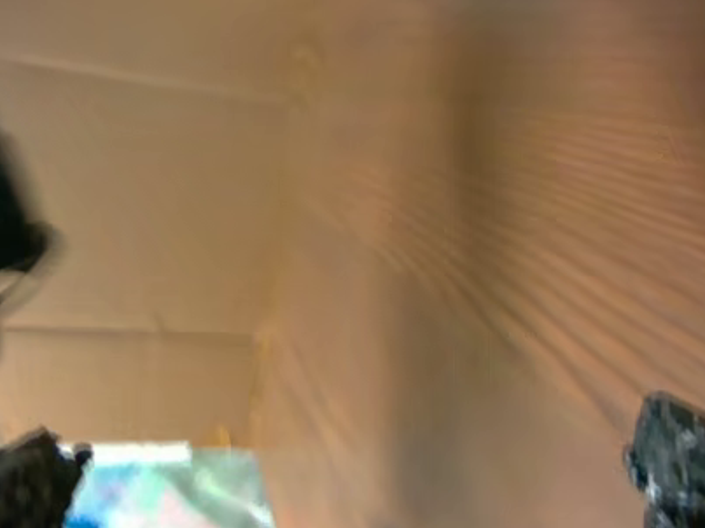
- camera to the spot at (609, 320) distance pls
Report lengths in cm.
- Roughly 27.2 cm.
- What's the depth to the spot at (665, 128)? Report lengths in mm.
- The spot at (665, 128) sits about 251 mm away.
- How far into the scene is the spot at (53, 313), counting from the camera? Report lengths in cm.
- 82.7 cm.
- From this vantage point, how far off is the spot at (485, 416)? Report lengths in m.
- Close to 0.356 m.
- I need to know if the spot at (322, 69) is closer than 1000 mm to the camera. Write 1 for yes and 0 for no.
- 1
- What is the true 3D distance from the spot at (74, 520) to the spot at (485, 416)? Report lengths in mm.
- roughly 865 mm
